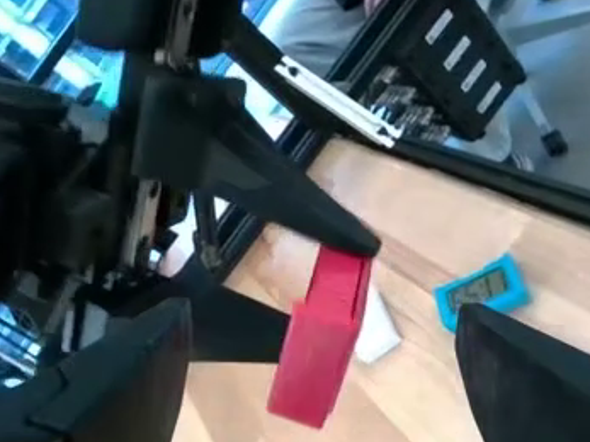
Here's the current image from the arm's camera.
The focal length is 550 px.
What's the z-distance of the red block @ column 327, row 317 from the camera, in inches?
5.4 inches
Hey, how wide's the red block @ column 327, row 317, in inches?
0.6 inches
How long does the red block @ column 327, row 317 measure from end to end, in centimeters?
4.9 centimeters
